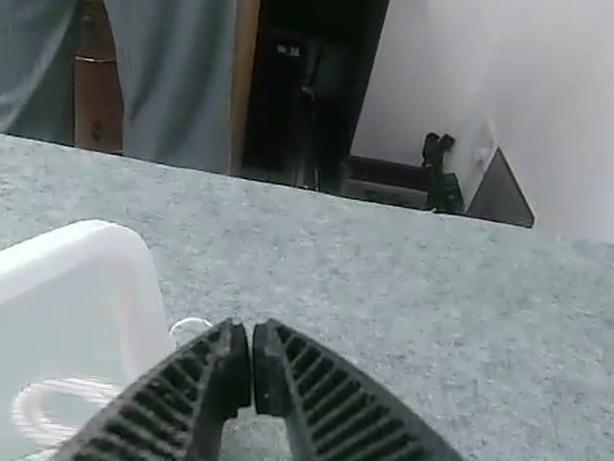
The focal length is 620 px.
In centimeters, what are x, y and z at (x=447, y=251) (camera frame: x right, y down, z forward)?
(10.3, 1.5, 45.4)

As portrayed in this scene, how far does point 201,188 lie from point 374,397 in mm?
373

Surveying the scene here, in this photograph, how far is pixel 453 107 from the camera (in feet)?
5.371

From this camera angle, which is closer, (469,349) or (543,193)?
(469,349)

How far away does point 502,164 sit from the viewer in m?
1.374

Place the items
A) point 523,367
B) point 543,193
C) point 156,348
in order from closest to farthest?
point 156,348 → point 523,367 → point 543,193

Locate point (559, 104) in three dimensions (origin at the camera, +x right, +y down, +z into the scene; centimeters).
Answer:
(46.7, -23.2, 116.3)

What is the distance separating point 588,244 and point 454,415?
0.234 m

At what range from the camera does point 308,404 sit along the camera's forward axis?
0.106 m

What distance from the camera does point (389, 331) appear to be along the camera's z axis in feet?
1.236

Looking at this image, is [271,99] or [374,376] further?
[271,99]

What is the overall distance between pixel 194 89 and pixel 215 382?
787 millimetres

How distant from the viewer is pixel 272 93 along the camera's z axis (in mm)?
1558

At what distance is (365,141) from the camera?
5.580 feet

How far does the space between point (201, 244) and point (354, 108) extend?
1.223 meters

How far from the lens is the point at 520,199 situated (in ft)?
4.137

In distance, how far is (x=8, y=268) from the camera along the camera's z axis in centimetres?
20.0

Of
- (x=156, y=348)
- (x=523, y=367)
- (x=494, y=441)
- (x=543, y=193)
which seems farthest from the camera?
(x=543, y=193)

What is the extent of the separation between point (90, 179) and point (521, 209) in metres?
0.989

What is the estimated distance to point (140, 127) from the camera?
2.941 feet

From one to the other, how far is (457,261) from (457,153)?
1300 millimetres

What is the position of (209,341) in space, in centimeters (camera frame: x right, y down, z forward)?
(-2.0, 2.2, 12.4)

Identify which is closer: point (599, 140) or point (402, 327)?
point (402, 327)
